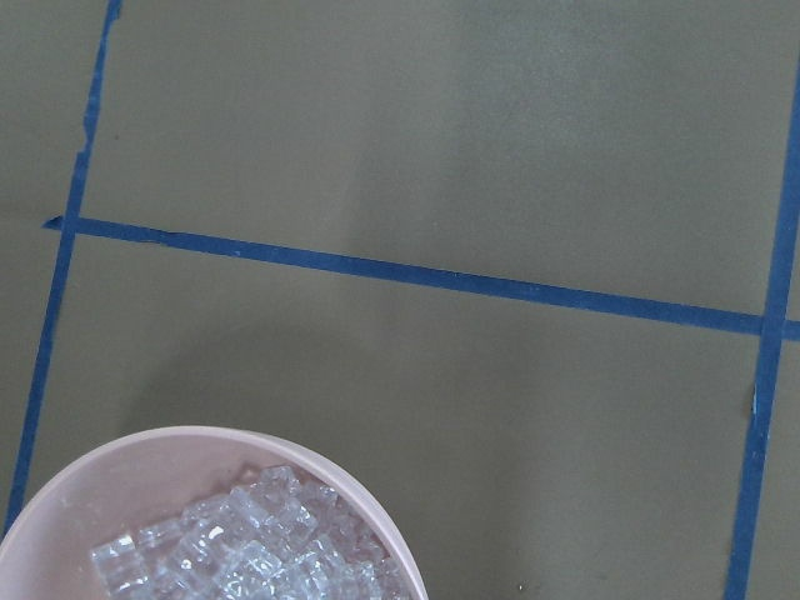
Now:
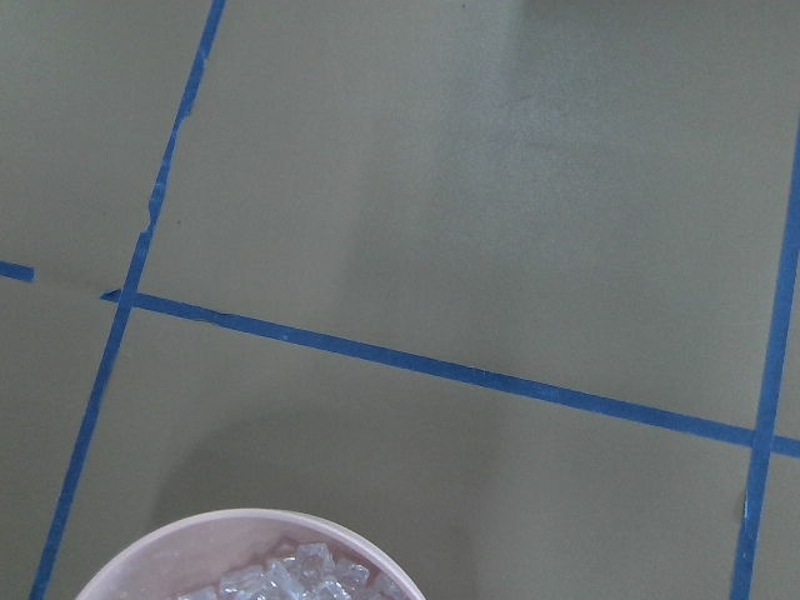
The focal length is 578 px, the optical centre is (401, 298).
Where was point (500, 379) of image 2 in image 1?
[474, 280]
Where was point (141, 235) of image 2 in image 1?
[79, 155]
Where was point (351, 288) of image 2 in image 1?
[306, 193]
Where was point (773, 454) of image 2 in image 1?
[785, 341]
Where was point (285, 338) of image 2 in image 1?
[238, 253]
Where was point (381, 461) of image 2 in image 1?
[349, 378]
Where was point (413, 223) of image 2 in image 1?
[368, 114]
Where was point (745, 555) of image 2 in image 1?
[755, 455]
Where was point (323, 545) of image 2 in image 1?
[285, 468]
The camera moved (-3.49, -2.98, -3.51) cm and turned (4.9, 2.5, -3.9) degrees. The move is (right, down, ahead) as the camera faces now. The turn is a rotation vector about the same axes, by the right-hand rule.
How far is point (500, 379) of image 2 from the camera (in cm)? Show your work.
In image 1: (474, 280)
Lens distortion: small
Corrected for the turn = (474, 280) rotated by (-4.9, -2.5, 3.9) degrees = (448, 334)
Shift in x = 448 − 500 = -52 px
Pixels from centre = 448 − 401 = 47 px
Depth = (focal length × move right − pixels from centre × move ahead) ÷ shift = (578 × (-3.49) − 47 × (-3.51)) ÷ (-52) = (-2017.22 − (-164.97)) ÷ (-52) = -1852.25 ÷ (-52) = 35.6 cm
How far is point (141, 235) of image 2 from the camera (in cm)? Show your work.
In image 1: (79, 155)
Lens distortion: small
Corrected for the turn = (79, 155) rotated by (-4.9, -2.5, 3.9) degrees = (61, 181)
Shift in x = 61 − 141 = -80 px
Pixels from centre = 61 − 401 = -340 px
Depth = (focal length × move right − pixels from centre × move ahead) ÷ shift = (578 × (-3.49) − (-340) × (-3.51)) ÷ (-80) = (-2017.22 − 1193.4) ÷ (-80) = -3210.62 ÷ (-80) = 40.1 cm
